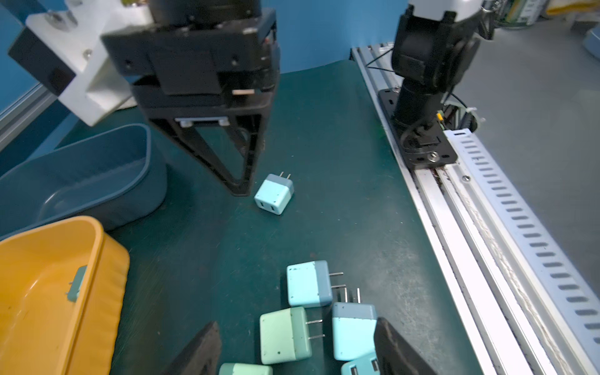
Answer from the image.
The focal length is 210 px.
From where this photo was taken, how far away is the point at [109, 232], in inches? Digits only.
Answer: 12.1
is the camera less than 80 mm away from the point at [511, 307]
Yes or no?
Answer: No
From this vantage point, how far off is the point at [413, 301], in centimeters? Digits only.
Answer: 21.6
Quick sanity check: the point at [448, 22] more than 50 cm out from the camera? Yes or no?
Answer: No
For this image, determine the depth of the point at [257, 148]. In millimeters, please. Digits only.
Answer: 133
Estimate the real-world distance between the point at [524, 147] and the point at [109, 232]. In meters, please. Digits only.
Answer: 0.615
